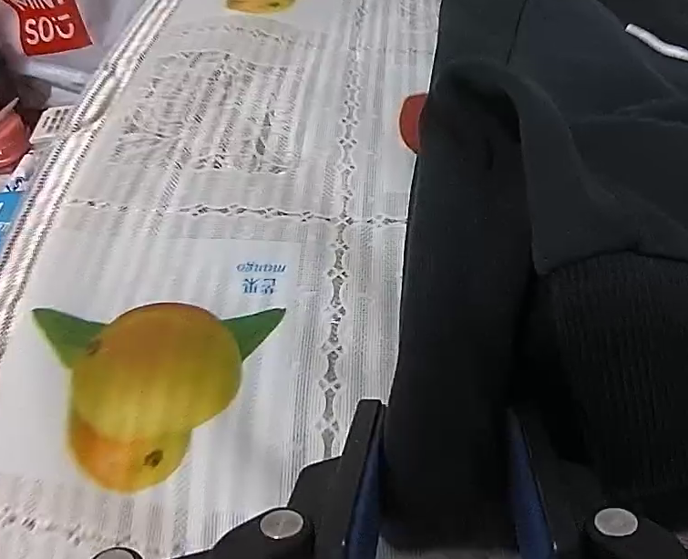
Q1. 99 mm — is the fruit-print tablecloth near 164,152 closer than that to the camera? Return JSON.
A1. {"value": false}

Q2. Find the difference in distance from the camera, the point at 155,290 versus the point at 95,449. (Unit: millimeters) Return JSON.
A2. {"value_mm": 35}

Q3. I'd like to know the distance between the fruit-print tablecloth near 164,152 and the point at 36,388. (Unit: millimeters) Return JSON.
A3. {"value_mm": 111}

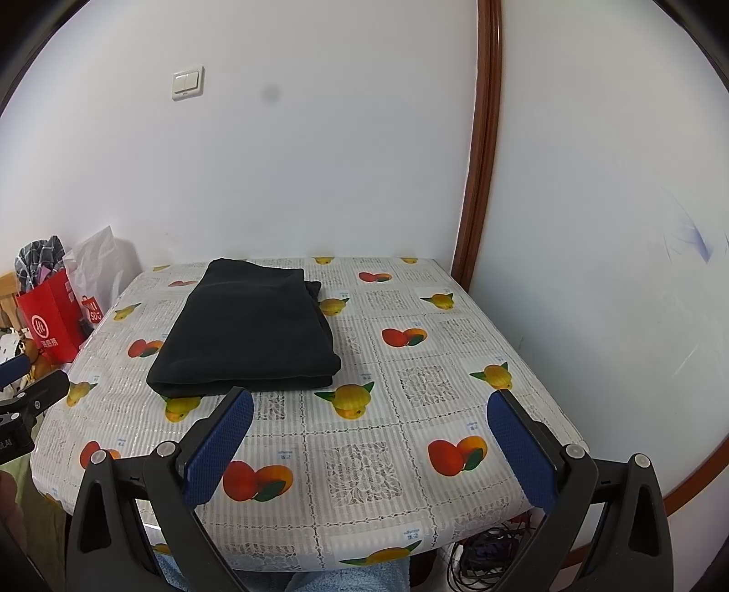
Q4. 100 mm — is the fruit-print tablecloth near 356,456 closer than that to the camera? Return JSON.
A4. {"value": false}

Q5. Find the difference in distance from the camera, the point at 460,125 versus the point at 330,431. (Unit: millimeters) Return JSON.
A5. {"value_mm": 321}

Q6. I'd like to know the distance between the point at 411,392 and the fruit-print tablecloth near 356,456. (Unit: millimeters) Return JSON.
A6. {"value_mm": 135}

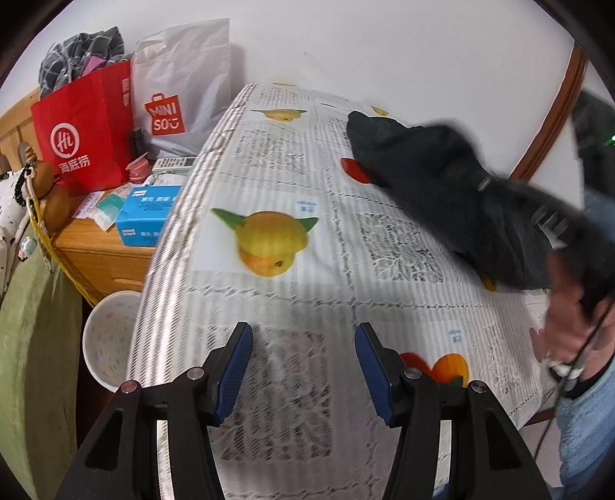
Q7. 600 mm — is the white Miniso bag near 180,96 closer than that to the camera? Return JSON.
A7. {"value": true}

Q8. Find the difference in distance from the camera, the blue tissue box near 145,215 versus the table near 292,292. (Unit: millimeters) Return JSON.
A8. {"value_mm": 139}

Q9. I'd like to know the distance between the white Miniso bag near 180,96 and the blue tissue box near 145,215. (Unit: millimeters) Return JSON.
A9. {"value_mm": 263}

